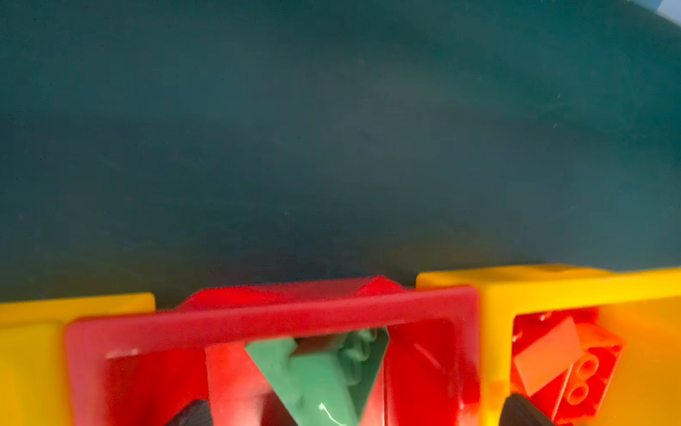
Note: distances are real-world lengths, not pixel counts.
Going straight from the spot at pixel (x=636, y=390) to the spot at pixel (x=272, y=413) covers 187 mm.
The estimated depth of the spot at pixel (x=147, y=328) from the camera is 81 mm.
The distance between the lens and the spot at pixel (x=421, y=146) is 171 mm.
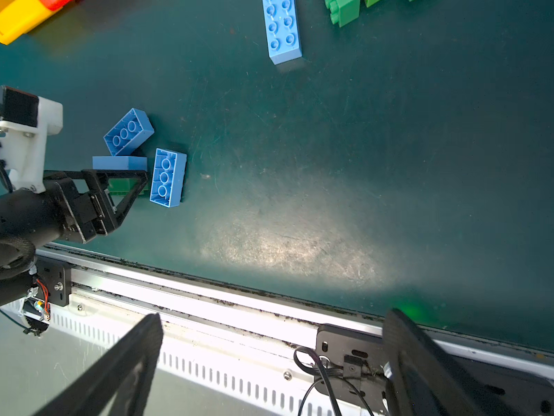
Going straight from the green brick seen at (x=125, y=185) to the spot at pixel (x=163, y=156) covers 65 mm.
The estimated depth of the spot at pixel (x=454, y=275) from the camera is 229 mm.
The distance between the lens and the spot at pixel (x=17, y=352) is 431 mm.
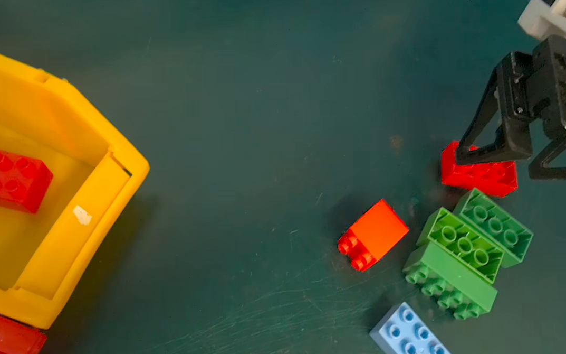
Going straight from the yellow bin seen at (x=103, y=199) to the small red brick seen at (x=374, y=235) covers 185 mm.
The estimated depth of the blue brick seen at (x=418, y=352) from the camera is 240 mm.
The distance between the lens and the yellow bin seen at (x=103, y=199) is 225 mm.
